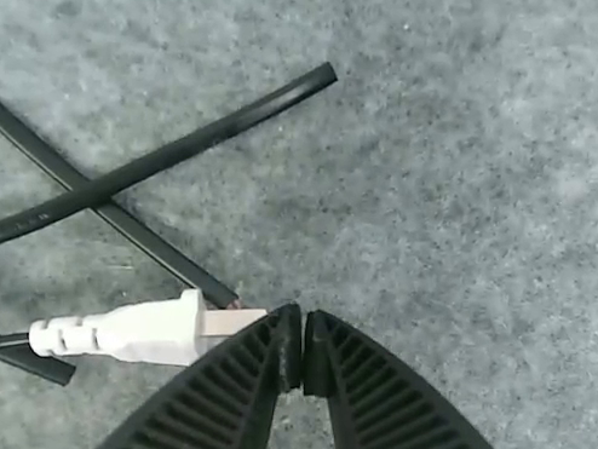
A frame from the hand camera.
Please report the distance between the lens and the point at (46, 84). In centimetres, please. 14.5 cm
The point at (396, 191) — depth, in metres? 0.143 m
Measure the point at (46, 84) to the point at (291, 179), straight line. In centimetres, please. 6.6 cm
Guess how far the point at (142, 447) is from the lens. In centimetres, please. 8.5 cm
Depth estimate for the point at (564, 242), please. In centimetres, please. 14.2 cm
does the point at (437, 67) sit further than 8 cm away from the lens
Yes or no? Yes
